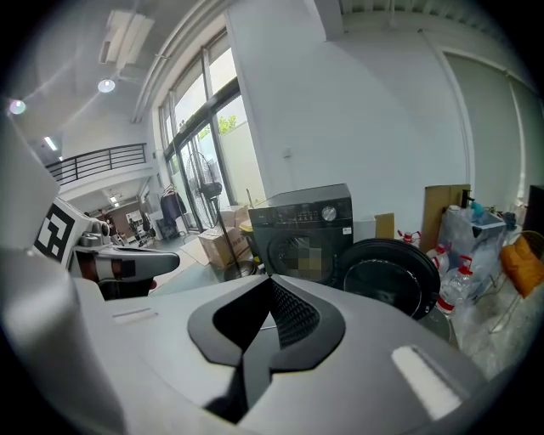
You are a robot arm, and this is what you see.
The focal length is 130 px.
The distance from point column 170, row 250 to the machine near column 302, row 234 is 329 cm.
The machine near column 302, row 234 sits 65 cm from the camera.
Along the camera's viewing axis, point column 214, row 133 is 190 cm out.
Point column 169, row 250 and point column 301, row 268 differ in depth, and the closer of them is point column 301, row 268.
